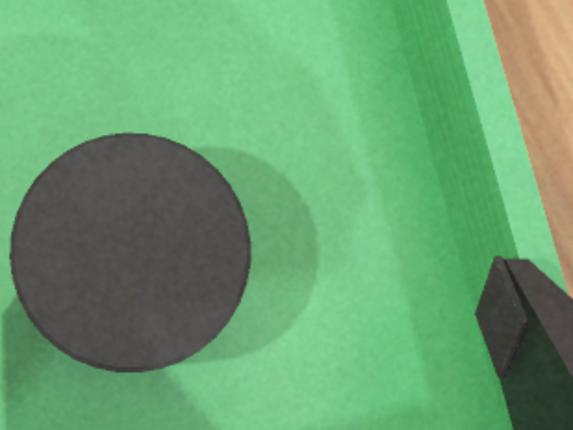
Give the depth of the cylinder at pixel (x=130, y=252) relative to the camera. 14.9 centimetres.
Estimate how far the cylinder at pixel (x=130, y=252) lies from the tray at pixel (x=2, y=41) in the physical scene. 5.8 centimetres.
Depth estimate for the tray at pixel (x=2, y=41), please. 17.3 centimetres.
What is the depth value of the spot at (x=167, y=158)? 15.3 centimetres.
